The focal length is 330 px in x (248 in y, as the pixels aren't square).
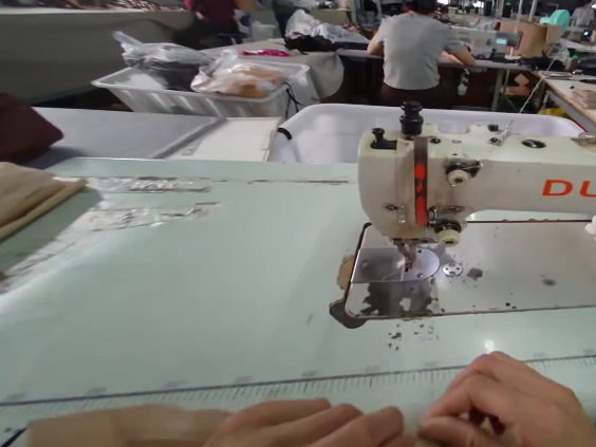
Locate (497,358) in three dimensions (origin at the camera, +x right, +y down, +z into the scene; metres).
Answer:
(0.117, 0.119, 0.195)

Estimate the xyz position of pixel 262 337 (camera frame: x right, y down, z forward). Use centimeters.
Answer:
(-2.5, 13.7, 37.5)

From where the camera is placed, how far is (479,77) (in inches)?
70.23

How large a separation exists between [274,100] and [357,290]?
1320mm

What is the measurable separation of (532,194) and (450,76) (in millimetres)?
2177

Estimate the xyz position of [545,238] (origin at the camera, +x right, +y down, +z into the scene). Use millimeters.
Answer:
(316, 39, 376)

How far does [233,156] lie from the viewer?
819mm

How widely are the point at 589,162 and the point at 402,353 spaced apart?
281 millimetres

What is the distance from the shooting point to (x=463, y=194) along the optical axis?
24.6 cm

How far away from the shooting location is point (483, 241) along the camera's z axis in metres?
0.400

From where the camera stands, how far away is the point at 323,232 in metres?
0.486

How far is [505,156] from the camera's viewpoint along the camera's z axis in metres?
0.217

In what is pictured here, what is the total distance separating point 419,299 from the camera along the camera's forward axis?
357mm

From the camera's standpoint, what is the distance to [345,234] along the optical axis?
473mm

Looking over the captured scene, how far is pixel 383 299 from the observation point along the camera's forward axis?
1.212ft
